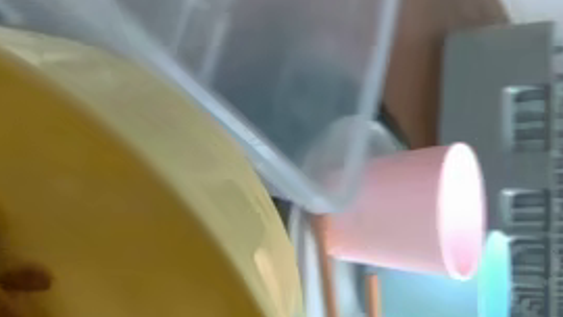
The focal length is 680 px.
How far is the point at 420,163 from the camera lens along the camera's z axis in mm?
358

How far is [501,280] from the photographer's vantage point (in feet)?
1.487

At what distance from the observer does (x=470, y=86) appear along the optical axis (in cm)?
62.4

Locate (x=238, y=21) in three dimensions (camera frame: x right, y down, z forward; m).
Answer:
(-0.020, -0.067, 0.332)

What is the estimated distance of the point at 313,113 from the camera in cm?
25.9

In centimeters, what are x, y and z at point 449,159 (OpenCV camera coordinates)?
(9.0, 0.1, 36.0)

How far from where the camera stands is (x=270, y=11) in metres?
0.314

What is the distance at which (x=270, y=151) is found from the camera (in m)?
0.201

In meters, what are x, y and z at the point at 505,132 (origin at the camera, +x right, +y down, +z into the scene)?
(0.200, -0.023, 0.595)

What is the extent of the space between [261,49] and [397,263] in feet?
0.484

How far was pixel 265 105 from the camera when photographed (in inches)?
11.21

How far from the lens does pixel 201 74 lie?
328 millimetres

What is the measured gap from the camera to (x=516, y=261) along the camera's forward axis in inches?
22.15
